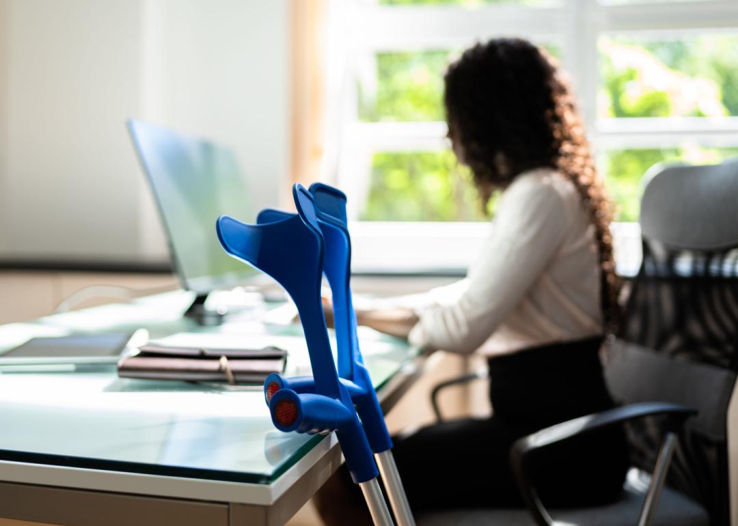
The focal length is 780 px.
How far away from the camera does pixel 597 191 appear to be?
5.00ft

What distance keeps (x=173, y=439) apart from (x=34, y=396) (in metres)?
0.28

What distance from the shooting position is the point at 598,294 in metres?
1.49

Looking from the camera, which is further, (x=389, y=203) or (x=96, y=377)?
(x=389, y=203)

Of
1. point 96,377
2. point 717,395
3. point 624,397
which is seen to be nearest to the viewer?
point 96,377

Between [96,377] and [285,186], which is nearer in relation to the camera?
[96,377]

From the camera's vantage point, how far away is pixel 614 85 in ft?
9.36

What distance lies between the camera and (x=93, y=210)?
116 inches

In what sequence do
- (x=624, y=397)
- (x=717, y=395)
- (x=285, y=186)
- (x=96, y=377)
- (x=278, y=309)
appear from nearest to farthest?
1. (x=96, y=377)
2. (x=717, y=395)
3. (x=624, y=397)
4. (x=278, y=309)
5. (x=285, y=186)

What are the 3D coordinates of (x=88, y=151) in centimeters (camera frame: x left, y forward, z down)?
(106, 293, -42)

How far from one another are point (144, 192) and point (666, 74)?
1.98m

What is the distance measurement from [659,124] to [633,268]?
682 millimetres

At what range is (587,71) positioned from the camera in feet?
9.21

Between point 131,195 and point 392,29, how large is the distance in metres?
1.16

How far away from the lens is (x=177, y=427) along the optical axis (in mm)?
808

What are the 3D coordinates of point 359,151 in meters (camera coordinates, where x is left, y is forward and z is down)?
(0.04, 3.00, -0.43)

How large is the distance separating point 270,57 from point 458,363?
4.29 feet

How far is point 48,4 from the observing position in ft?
9.56

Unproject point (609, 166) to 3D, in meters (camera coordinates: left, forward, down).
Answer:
(-0.88, 2.86, -0.36)

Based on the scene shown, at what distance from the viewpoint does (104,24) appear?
285 cm

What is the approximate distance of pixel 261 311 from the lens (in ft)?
6.03

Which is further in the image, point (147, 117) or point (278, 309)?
point (147, 117)

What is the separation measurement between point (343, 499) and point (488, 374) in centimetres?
39
